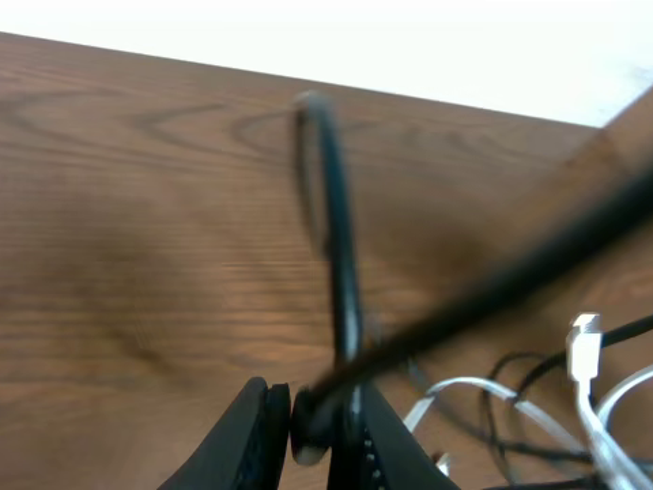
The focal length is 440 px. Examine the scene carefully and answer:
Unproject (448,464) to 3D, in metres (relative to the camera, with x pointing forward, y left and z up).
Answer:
(0.366, -0.100, -0.181)

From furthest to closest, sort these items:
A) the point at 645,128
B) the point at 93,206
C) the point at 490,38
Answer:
the point at 645,128
the point at 490,38
the point at 93,206

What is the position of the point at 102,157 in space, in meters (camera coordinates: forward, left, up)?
(0.376, 0.195, 0.076)

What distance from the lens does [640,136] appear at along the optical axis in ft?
2.801

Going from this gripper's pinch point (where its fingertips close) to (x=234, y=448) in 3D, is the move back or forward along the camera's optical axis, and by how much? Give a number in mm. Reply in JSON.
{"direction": "back", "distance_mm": 32}

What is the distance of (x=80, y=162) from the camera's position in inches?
14.31

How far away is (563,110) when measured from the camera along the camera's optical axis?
81.2 cm

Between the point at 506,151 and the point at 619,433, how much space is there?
409 mm

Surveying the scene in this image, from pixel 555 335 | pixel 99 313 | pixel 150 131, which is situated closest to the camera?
pixel 99 313

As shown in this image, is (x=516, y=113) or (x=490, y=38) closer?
(x=490, y=38)

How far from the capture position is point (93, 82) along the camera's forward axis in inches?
16.34

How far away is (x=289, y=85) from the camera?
544mm

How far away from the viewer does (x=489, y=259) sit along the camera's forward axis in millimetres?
532

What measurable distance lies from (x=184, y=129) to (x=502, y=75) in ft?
1.633

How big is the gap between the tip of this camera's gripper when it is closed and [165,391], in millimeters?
241

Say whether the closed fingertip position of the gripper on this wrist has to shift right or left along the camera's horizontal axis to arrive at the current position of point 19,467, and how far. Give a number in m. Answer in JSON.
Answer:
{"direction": "left", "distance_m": 0.172}

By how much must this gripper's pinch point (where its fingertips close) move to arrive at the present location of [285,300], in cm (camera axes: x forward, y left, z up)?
(28.5, 3.2, -1.3)

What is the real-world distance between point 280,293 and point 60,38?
33.4 centimetres

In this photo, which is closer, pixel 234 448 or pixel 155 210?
pixel 234 448

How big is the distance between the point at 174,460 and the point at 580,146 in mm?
851

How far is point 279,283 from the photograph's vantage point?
386mm

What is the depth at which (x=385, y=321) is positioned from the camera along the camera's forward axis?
1.361 ft

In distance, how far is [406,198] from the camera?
0.526 meters

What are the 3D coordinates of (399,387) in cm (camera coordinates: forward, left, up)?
(38.4, -6.3, -12.3)

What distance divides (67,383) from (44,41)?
0.335 m

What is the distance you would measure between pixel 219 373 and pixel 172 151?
21.4 cm
